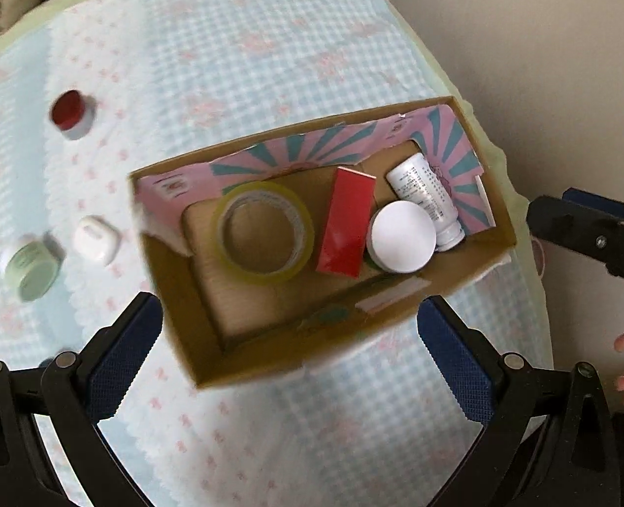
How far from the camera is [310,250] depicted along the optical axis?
11.37 inches

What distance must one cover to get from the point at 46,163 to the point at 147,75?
185 mm

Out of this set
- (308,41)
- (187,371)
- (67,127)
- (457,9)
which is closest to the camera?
(187,371)

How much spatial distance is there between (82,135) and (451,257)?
18.39 inches

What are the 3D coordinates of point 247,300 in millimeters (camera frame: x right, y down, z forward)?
(-64, 48, 303)

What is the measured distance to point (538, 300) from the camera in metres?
0.377

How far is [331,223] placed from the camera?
29.2 cm

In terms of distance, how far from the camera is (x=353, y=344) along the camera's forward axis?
0.222 m

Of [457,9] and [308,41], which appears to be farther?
[457,9]

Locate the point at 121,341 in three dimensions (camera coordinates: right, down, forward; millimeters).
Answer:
(-56, 29, 76)

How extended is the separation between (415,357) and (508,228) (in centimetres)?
17.7

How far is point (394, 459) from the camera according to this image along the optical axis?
0.314 metres

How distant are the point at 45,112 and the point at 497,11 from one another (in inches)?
31.28

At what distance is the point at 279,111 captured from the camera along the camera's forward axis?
0.334 metres

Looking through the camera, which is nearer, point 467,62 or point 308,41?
point 308,41

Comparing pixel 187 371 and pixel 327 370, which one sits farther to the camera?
pixel 327 370

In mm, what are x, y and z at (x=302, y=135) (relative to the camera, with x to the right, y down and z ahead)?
(-7, -97, 237)

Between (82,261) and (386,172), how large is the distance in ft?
1.228

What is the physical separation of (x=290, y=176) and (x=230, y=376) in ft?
0.687

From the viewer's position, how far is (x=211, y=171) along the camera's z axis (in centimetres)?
23.9

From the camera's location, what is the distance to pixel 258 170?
0.276 m

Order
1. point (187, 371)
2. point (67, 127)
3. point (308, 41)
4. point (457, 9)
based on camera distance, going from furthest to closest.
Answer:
point (457, 9)
point (308, 41)
point (67, 127)
point (187, 371)

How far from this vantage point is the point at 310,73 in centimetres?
34.7
